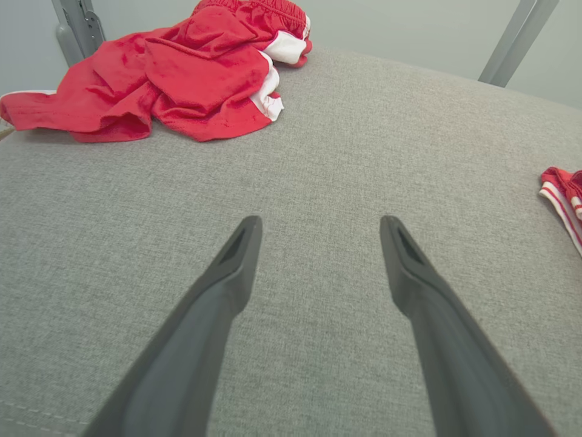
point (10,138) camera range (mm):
240
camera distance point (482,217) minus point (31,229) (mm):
28
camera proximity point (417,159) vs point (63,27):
point (417,159)
